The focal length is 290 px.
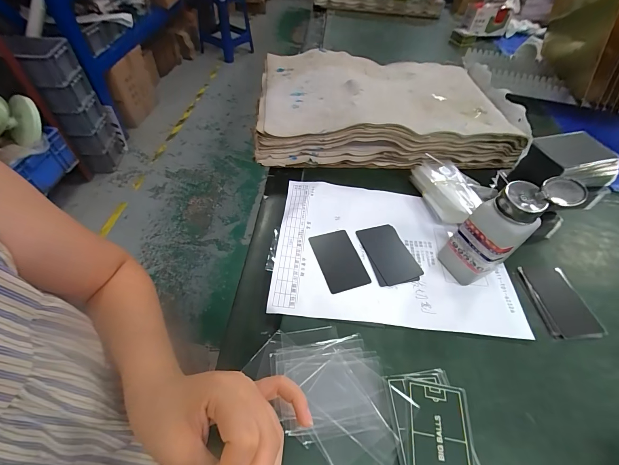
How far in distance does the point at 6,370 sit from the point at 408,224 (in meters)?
0.41

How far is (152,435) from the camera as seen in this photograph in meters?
0.19

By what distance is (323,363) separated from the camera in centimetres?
28.8

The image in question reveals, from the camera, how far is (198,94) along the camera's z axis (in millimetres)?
2151

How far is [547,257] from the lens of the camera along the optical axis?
389 millimetres

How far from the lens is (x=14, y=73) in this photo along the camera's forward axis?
106.6cm

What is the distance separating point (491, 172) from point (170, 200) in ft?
4.55

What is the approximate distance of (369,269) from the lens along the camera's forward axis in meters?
0.36

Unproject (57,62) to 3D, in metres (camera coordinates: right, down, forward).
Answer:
(-1.009, -0.679, 1.159)

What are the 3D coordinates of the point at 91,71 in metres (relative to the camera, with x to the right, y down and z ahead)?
(-1.020, -0.749, 1.354)

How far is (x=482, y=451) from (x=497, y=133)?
416 mm

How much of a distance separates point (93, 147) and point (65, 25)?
498mm

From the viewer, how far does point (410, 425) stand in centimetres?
25.8

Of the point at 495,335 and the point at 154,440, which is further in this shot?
the point at 495,335

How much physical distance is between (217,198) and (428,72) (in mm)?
1159

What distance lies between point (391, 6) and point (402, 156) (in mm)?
899

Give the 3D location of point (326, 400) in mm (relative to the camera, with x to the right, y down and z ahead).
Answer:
(16, 155, 268)

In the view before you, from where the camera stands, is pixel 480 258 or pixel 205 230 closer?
pixel 480 258

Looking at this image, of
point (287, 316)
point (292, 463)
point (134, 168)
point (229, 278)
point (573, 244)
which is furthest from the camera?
point (134, 168)

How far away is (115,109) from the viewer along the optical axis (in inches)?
61.60

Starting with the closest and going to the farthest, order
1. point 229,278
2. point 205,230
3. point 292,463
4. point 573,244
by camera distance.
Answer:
1. point 292,463
2. point 573,244
3. point 229,278
4. point 205,230

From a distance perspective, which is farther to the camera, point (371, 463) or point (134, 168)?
point (134, 168)

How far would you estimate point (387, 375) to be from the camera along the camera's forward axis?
284 mm
